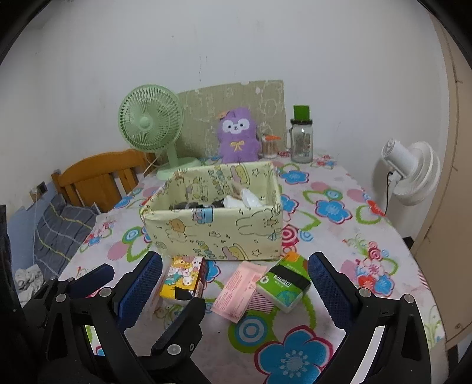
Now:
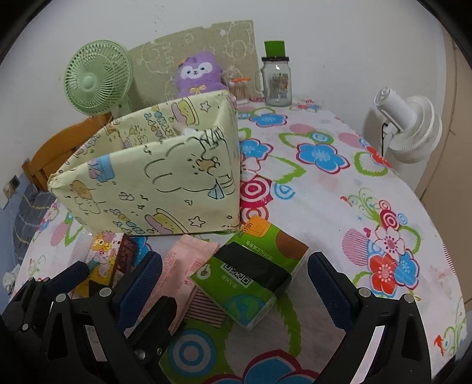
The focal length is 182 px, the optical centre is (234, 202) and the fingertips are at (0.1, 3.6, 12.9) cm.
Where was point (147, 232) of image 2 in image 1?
[219, 257]
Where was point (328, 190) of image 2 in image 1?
[335, 236]
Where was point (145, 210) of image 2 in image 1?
[225, 244]
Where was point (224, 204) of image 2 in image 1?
[275, 243]
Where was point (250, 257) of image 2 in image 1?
[289, 272]
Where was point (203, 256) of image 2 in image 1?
[259, 273]
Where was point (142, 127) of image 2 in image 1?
[204, 179]
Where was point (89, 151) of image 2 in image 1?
[165, 193]
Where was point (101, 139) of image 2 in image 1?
[172, 184]
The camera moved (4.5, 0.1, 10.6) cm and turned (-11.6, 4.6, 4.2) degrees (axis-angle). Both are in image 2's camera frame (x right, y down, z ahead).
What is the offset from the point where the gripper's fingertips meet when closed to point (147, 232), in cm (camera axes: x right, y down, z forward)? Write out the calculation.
In image 1: (219, 257)
Lens distortion: too large to triangulate
Estimated depth ≈ 16.3 cm
Right of the camera ≈ -8.5 cm
Down from the camera ≈ 2.9 cm
Offset = (right, down, depth) - fingertips = (-8.5, 2.9, 16.3) - (0.1, 3.6, 12.9) = (-8.6, -0.7, 3.4) cm
Between the fingers? no
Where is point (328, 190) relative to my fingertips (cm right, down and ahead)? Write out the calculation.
In image 1: (335, 236)
Lens distortion: too large to triangulate
Estimated depth ≈ 18.6 cm
Right of the camera ≈ 10.6 cm
Down from the camera ≈ -1.3 cm
Offset = (right, down, depth) - fingertips = (10.6, -1.3, 18.6) - (0.1, 3.6, 12.9) = (10.5, -4.9, 5.7) cm
Between the fingers? no
